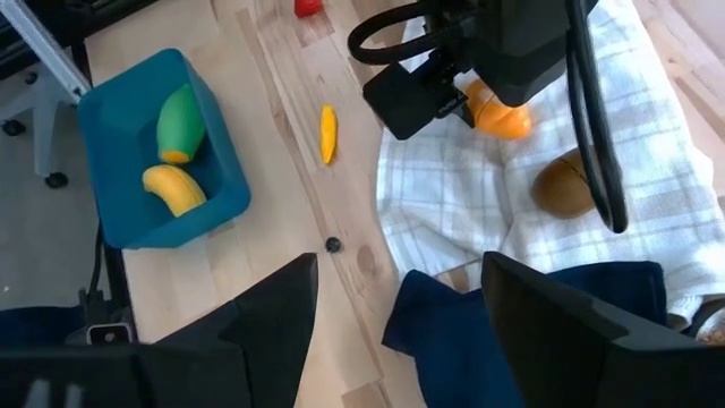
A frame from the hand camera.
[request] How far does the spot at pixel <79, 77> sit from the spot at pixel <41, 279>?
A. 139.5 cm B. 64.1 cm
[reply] A. 139.5 cm
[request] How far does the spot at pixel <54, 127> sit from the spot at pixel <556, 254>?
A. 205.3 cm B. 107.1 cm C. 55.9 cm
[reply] A. 205.3 cm
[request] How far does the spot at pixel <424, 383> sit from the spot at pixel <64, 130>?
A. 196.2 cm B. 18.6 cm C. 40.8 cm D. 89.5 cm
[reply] A. 196.2 cm
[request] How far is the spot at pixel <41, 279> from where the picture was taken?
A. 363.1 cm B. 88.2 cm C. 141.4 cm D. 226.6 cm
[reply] C. 141.4 cm
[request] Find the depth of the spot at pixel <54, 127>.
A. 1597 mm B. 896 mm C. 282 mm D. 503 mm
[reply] A. 1597 mm
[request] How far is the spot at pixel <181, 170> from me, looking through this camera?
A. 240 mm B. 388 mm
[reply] B. 388 mm
